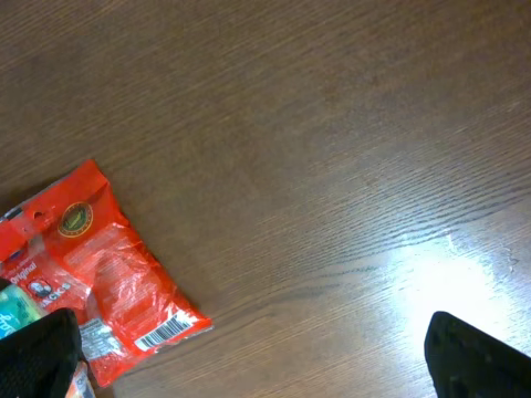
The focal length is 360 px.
If the gripper drifted off the barcode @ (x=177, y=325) and ended up over the orange pack, which way did it drift, right or left?
left

If the robot turns its camera a little to the left, does the barcode move toward the middle of the view?
yes

In a right-to-left scan of the image, is the orange pack met before or after the midpoint?
after

